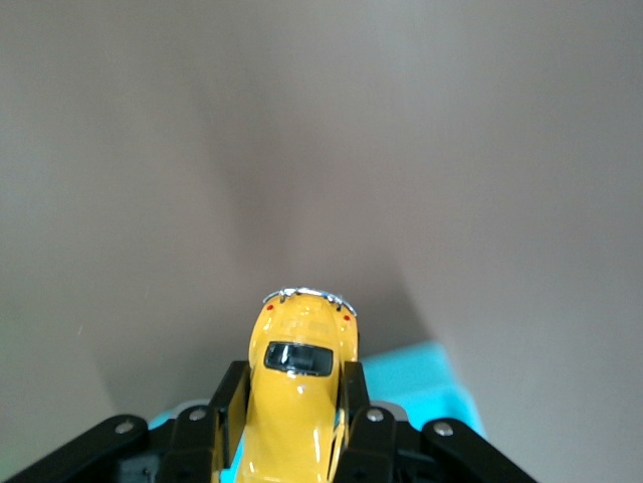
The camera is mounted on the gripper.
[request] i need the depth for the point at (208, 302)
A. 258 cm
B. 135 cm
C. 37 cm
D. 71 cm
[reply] C. 37 cm
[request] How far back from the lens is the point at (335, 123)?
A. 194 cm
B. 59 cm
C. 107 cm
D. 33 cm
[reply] D. 33 cm
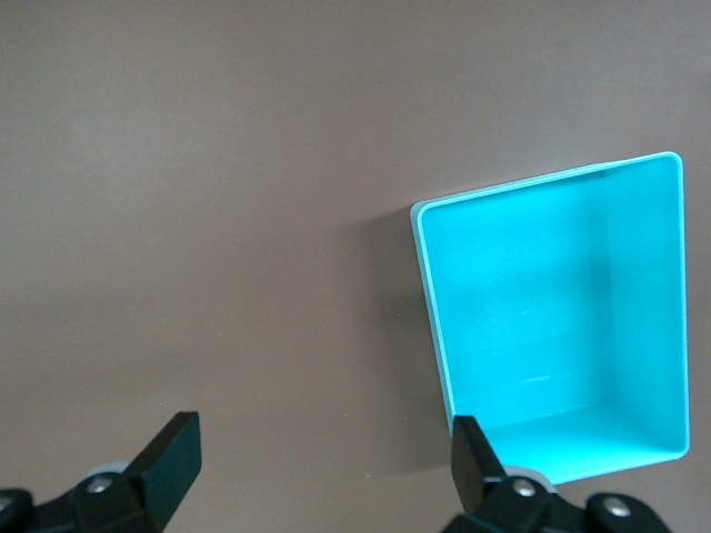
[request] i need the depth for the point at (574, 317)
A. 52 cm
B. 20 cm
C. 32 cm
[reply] A. 52 cm
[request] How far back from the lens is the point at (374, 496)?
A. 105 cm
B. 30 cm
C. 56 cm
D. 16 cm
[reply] C. 56 cm
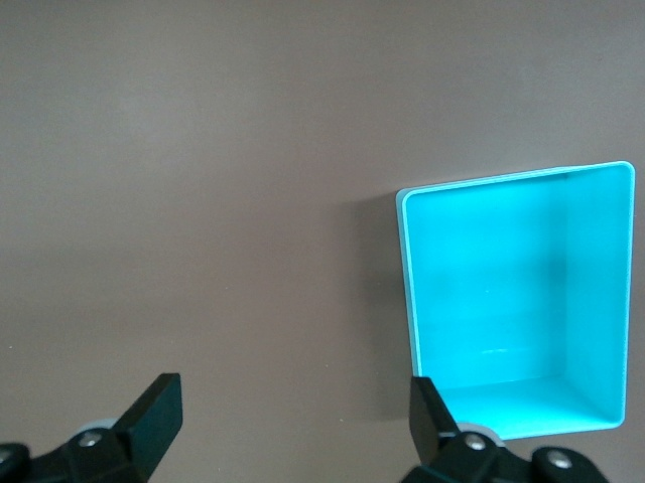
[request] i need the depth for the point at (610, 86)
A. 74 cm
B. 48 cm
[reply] B. 48 cm
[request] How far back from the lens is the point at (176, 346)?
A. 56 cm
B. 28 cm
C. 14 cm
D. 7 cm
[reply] A. 56 cm
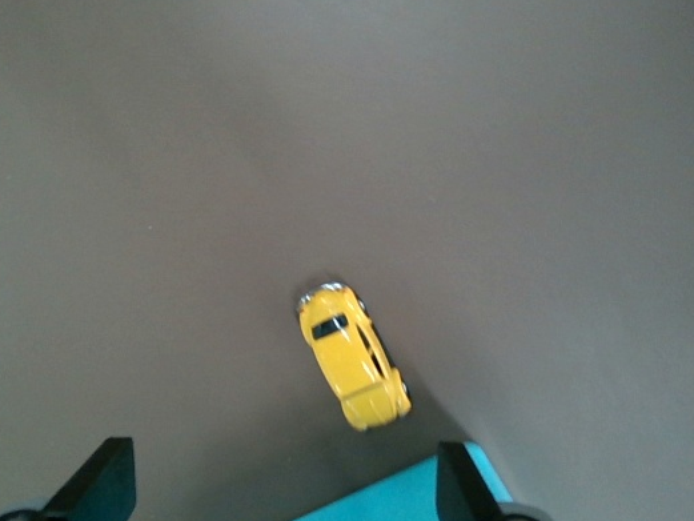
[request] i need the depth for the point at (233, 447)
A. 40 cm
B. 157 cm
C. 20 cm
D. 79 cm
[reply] A. 40 cm
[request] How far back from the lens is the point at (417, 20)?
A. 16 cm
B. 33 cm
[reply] B. 33 cm
